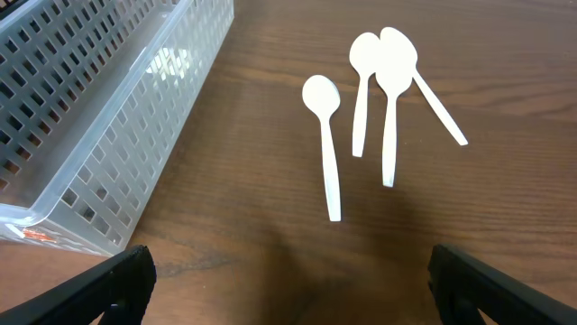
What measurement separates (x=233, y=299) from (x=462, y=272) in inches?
5.80

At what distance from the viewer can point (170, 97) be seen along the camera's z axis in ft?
0.754

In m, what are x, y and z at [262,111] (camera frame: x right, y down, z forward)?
(-0.022, -0.048, 0.284)

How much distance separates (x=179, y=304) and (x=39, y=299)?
13.9 centimetres

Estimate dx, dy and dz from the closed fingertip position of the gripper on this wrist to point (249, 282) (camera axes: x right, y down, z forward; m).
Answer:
(-0.024, 0.045, 0.099)

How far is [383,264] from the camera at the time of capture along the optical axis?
0.660 feet

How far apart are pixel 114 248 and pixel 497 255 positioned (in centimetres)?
26.3

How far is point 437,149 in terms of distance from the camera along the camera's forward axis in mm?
261

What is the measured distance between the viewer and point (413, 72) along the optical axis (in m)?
0.320

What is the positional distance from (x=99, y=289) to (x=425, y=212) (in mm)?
217

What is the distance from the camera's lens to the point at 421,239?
0.695ft

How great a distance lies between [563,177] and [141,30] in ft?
1.500

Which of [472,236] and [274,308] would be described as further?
[472,236]

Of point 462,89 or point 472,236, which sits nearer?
point 472,236

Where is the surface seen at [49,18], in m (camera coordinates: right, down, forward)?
(-0.197, -0.119, 0.242)

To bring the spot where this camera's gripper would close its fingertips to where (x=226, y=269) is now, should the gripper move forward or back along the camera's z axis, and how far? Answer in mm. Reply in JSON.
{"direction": "forward", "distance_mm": 103}

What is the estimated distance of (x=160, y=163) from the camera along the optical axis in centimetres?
23.6

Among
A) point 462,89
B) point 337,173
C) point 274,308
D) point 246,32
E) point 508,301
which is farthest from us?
point 246,32

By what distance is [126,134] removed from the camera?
0.177 m

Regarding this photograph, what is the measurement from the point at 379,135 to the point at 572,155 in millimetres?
171

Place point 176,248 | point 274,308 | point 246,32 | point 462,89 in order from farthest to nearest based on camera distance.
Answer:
point 246,32 → point 462,89 → point 176,248 → point 274,308

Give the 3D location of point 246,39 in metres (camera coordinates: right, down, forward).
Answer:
(-0.048, -0.148, 0.354)

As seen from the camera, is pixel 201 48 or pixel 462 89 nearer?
pixel 201 48

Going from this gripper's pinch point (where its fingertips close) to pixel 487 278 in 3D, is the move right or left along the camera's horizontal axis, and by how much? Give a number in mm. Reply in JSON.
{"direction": "right", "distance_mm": 49}

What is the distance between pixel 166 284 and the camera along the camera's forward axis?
191 mm

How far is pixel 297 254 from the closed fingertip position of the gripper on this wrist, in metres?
0.114

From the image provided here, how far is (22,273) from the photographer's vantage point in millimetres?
193
